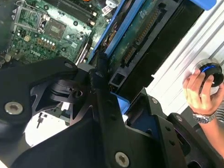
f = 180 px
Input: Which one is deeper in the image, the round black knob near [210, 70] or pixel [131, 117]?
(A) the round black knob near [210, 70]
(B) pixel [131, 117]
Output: A
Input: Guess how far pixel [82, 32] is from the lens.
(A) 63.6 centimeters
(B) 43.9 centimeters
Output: B
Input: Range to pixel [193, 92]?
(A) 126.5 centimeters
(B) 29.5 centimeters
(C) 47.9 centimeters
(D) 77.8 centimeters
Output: C
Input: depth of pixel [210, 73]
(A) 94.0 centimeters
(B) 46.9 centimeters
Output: B
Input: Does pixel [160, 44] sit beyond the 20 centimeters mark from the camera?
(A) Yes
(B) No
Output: B
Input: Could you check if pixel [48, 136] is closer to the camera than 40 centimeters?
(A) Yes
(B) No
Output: B
